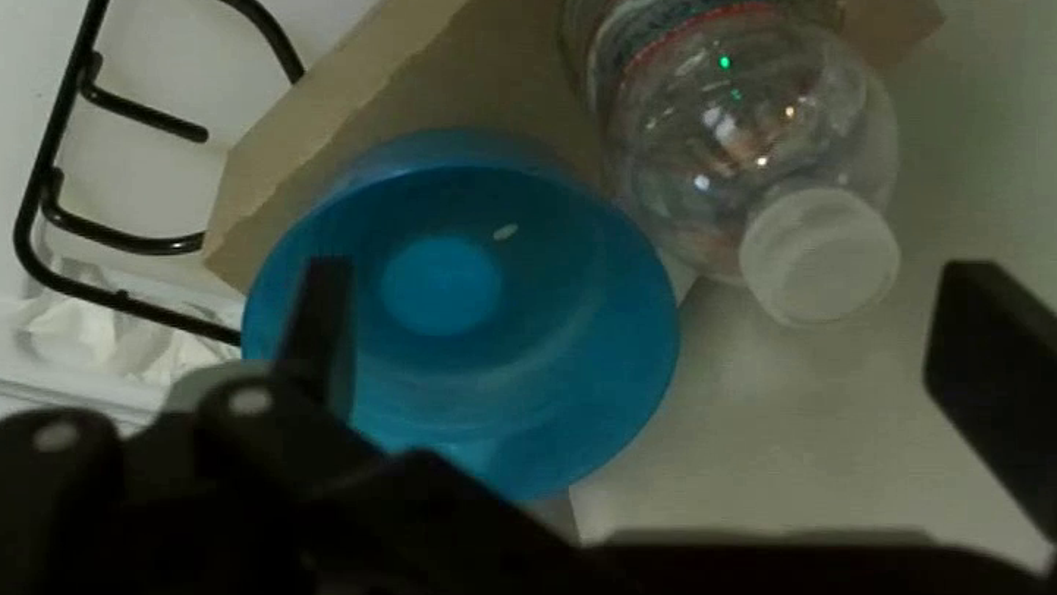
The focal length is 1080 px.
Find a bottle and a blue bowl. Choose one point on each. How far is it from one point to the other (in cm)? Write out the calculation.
Bottle: pixel (736, 81), depth ≈ 24.4 cm
Blue bowl: pixel (466, 314), depth ≈ 34.6 cm
Difference in the image plane ≈ 8.7 cm
Depth difference = 34.6 − 24.4 = 10.2 cm
Total distance = √(difference in the image plane² + depth difference²) = √(8.7² + 10.2²) = 13.4 cm
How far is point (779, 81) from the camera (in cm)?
24.1
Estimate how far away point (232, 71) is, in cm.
43.5
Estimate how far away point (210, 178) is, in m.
0.459
